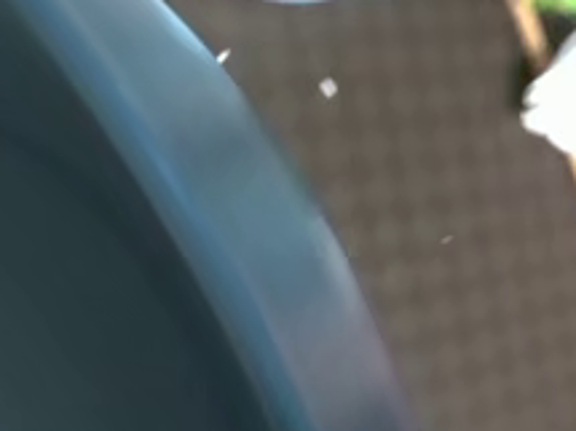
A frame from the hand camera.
Input: Along the viewing direction, how far away is point (424, 365)?
Output: approx. 342 millimetres
Input: Report the depth value at point (555, 116).
Output: approx. 358 millimetres
Input: I want to know how far point (443, 33) is from the camera.
Output: approx. 367 millimetres
Input: What's the distance from my viewpoint to point (502, 228)?
Output: approx. 366 millimetres
Input: How far is point (440, 78) from where the picture was taken?
Output: approx. 364 millimetres
